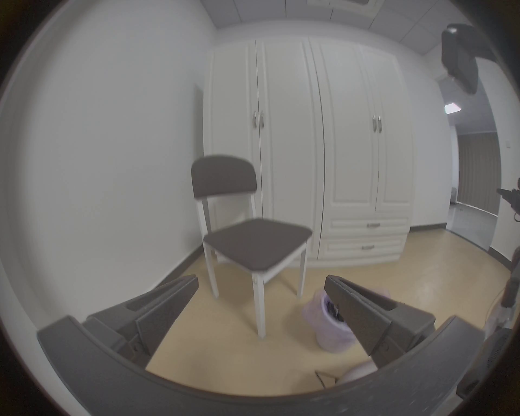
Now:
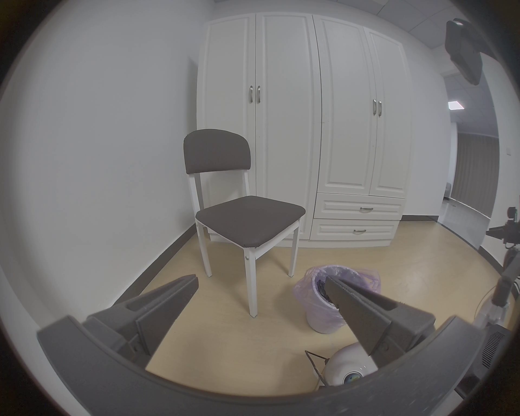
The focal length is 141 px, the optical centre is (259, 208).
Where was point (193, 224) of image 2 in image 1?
[200, 245]
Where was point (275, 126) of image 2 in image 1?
[279, 149]
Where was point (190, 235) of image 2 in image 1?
[197, 255]
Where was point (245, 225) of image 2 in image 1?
[253, 249]
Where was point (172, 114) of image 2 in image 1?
[180, 138]
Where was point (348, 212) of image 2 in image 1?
[354, 229]
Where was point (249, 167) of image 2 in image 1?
[255, 190]
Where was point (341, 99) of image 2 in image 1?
[341, 118]
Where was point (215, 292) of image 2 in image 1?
[223, 313]
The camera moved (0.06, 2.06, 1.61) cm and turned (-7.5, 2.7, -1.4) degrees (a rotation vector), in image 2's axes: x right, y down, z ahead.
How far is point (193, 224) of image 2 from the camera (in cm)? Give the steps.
Same point in image 1: (200, 245)
Lens distortion: small
With the camera's turn undone = (200, 245) rotated by (7.5, -2.7, 1.4) degrees = (193, 225)
Parallax in y = 225 - 224 = 1 px, too small to triangulate
Depth: about 123.5 cm
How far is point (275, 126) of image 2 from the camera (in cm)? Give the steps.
Same point in image 1: (279, 149)
Lens distortion: too large to triangulate
Depth: about 76.5 cm
